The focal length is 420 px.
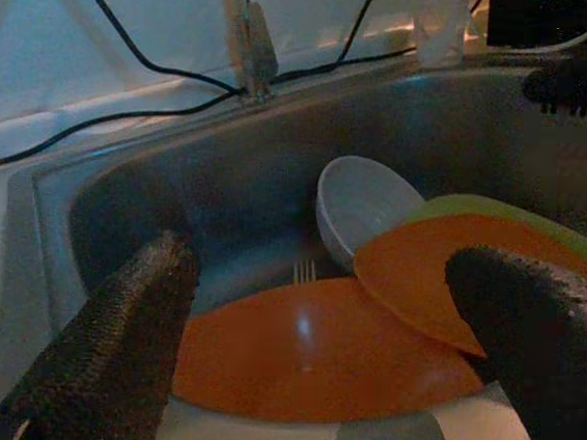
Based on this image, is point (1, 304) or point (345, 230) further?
point (345, 230)

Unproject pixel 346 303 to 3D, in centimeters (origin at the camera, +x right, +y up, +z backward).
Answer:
(4.4, -6.9, -34.4)

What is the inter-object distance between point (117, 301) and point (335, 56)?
0.56 metres

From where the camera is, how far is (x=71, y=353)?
2.43 inches

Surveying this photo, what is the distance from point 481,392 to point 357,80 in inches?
17.54

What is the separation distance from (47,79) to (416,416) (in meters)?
0.45

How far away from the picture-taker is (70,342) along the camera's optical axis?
6.4 cm

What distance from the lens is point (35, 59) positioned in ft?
1.31

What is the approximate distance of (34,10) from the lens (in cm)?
38.6

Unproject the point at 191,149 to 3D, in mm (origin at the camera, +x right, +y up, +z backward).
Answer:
(-99, 67, -407)

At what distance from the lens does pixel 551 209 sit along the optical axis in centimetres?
44.6

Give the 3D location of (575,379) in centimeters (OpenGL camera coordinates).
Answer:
(4.3, -2.5, -6.4)

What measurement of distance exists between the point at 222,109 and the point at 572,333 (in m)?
0.43

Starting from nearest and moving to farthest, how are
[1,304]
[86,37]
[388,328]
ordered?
1. [1,304]
2. [388,328]
3. [86,37]

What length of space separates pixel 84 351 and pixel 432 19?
1.812 ft

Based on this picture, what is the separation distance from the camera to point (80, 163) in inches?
14.36

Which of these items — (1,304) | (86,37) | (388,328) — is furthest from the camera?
(86,37)

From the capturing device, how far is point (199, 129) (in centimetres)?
41.5

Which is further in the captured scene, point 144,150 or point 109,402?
point 144,150

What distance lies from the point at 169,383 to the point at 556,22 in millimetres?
562

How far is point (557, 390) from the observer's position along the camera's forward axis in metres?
0.07

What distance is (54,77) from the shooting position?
1.360ft

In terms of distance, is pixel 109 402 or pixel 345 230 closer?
pixel 109 402
